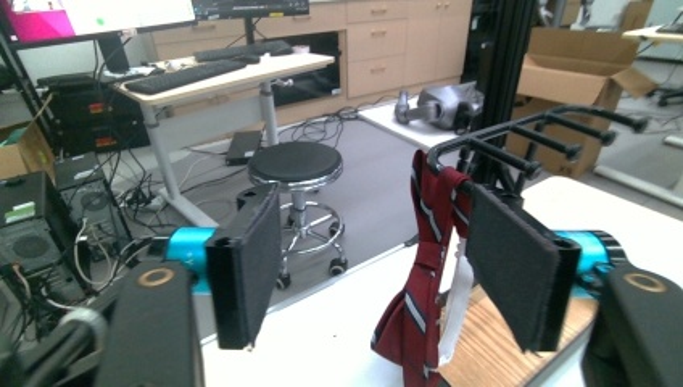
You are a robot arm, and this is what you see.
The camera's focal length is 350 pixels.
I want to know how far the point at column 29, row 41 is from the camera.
about 107.4 cm
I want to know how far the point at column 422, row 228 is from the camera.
about 21.4 cm
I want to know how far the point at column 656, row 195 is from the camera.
about 167.7 cm
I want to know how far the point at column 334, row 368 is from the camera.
about 30.1 cm
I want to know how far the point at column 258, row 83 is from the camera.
about 129.3 cm
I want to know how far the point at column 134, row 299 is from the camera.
about 5.9 cm
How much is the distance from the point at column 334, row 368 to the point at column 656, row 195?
about 206.1 cm
